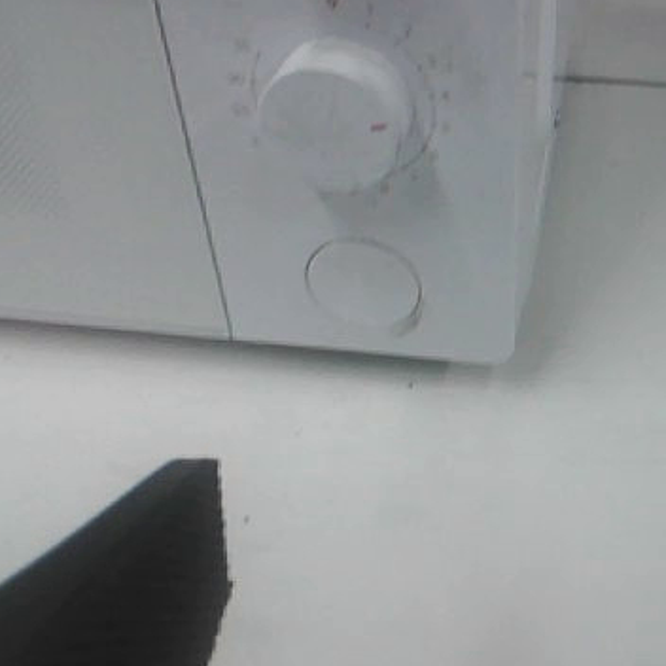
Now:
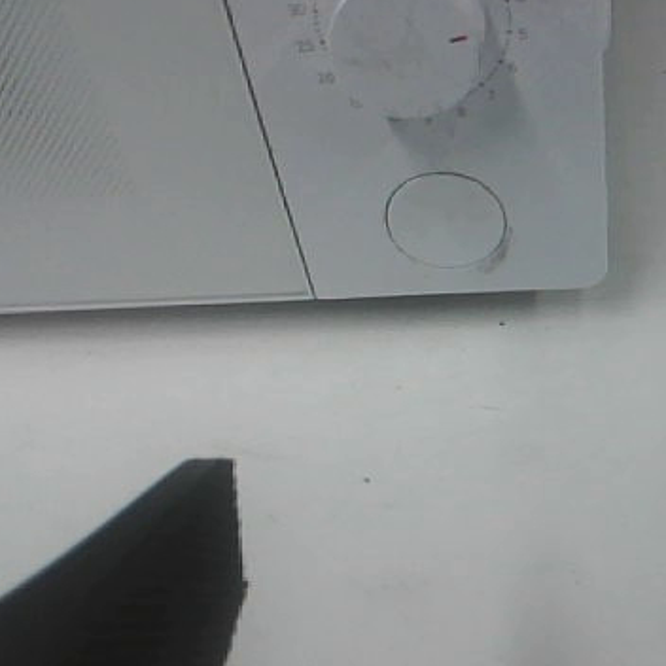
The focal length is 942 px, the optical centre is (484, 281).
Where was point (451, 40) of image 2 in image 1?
[371, 128]
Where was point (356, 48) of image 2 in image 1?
[283, 123]
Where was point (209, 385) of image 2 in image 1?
[118, 411]
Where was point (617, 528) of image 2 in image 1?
[476, 603]
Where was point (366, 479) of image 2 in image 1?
[249, 524]
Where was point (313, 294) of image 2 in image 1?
[230, 334]
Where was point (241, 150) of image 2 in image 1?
[174, 196]
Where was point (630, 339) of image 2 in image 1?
[527, 419]
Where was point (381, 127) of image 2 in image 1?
[307, 193]
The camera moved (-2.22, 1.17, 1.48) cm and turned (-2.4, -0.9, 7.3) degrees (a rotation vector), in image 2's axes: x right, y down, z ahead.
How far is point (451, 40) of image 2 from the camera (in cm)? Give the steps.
Match in image 1: (371, 128)
Lens distortion: small
Without the rotation = (371, 128) rotated by (2.4, 0.9, -7.3) degrees = (364, 102)
Parallax in x = 364 − 451 = -87 px
Pixels from centre = 364 − 484 = -120 px
Depth = (focal length × move right − pixels from centre × move ahead) / parallax = (942 × (-2.22) − (-120) × 1.48) / (-87) = (-2091.24 − (-177.6)) / (-87) = -1913.64 / (-87) = 22.0 cm
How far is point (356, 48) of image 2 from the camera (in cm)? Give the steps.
Match in image 1: (283, 123)
Lens distortion: small
Without the rotation = (283, 123) rotated by (2.4, 0.9, -7.3) degrees = (276, 109)
Parallax in x = 276 − 356 = -80 px
Pixels from centre = 276 − 484 = -208 px
Depth = (focal length × move right − pixels from centre × move ahead) / parallax = (942 × (-2.22) − (-208) × 1.48) / (-80) = (-2091.24 − (-307.84)) / (-80) = -1783.4 / (-80) = 22.3 cm
